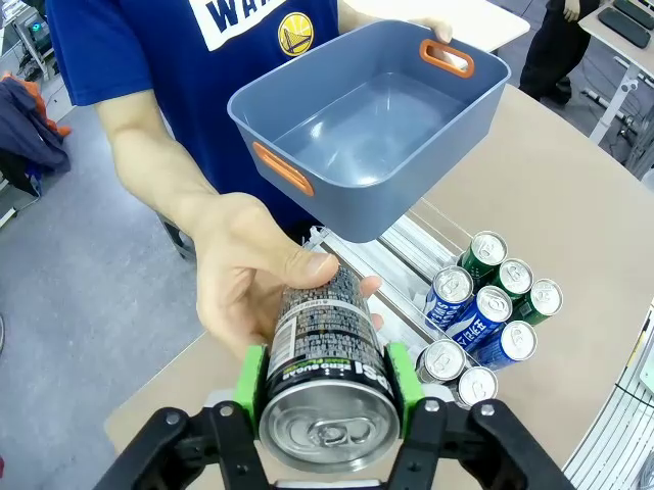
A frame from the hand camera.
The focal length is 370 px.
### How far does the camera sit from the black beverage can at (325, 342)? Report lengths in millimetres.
126

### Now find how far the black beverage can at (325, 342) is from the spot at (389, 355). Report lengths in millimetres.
27

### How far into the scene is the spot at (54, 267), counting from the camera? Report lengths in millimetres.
1648

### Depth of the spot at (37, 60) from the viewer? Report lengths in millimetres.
2518

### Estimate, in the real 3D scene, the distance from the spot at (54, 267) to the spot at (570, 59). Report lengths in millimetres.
2929

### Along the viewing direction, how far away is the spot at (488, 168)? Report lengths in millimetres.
695

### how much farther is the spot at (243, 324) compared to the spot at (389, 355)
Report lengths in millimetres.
86

